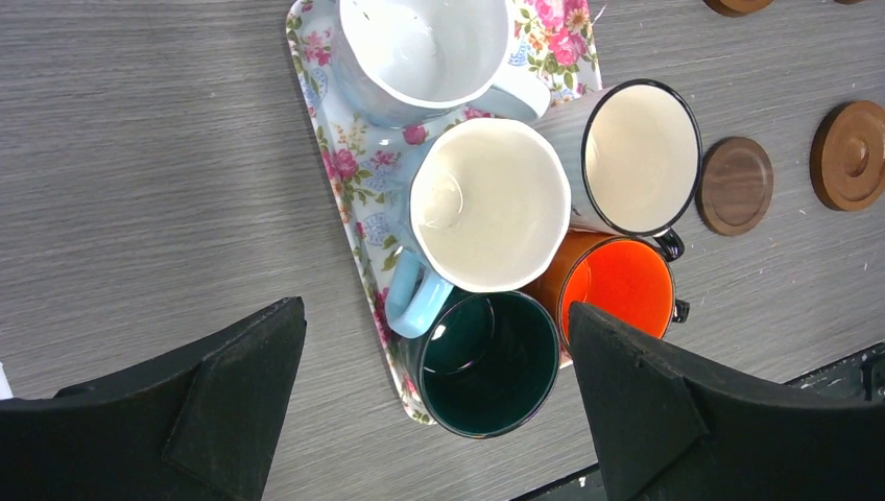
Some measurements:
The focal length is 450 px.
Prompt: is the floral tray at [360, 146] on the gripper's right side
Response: no

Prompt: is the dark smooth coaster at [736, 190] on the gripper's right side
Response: yes

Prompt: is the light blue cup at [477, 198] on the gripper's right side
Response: yes

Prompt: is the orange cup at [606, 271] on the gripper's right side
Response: yes

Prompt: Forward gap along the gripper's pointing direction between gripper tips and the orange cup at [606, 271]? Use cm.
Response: The orange cup at [606, 271]: 11.1cm.

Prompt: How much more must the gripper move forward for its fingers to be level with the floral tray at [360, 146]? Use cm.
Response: 16.5cm from the fingertips.

